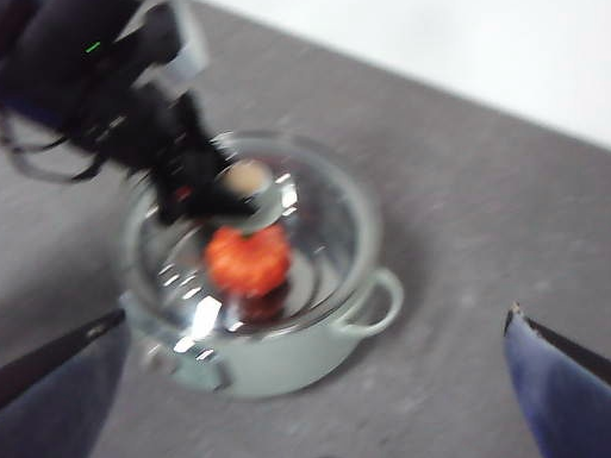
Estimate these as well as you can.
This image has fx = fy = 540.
The image puts the point at (x=113, y=307) at a depth of 23.4 inches.
The depth of the point at (x=488, y=135) minus the depth of the orange-red pumpkin at (x=248, y=261) comes out to 10.1 inches.
The z-distance from the camera to the point at (x=468, y=75) is 31.2 inches.
Measured in 3D, the distance from the orange-red pumpkin at (x=248, y=261) to the point at (x=323, y=253) is 4.3 inches.
The pot at (x=274, y=371) lies at roughly 18.1 inches from the camera.
From where the picture was taken, the point at (x=337, y=414) is about 20.4 inches away.
Measured point to point, the point at (x=337, y=414) and the pot at (x=274, y=371) are 3.9 inches apart.
